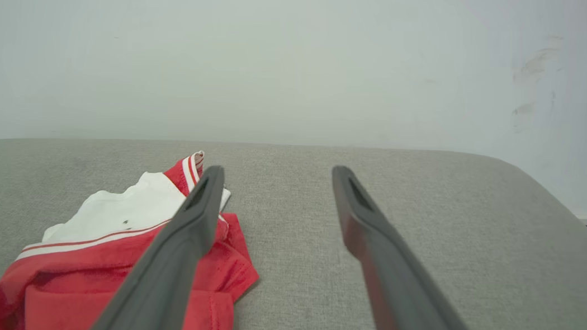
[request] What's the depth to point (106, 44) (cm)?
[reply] ~53.3 centimeters
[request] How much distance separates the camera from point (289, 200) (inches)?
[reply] ~13.2 inches
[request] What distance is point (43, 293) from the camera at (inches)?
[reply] ~6.5 inches
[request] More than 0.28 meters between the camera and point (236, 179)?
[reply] Yes
